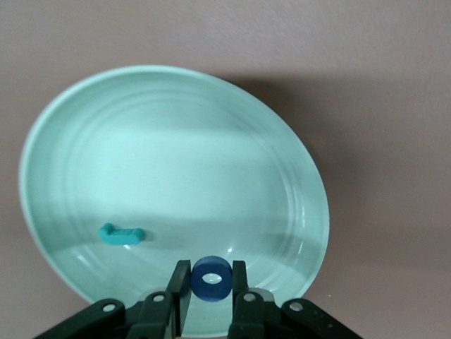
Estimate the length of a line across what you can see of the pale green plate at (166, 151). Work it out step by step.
Physical span ≈ 18.8 cm
Opposite edges: (20, 187), (322, 183)
Span in the image = √((322 - 20)² + (187 - 183)²) = 302 px
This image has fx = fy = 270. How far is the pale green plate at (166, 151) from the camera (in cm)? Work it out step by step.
Depth = focal length · physical span / span in the image = 270 · 18.8 / 302 = 16.8 cm
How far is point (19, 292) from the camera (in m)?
0.253
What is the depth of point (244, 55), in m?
0.155
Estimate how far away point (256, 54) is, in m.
0.154
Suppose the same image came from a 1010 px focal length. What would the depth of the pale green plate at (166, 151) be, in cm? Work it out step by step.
Depth = focal length · physical span / span in the image = 1010 · 18.8 / 302 = 62.9 cm
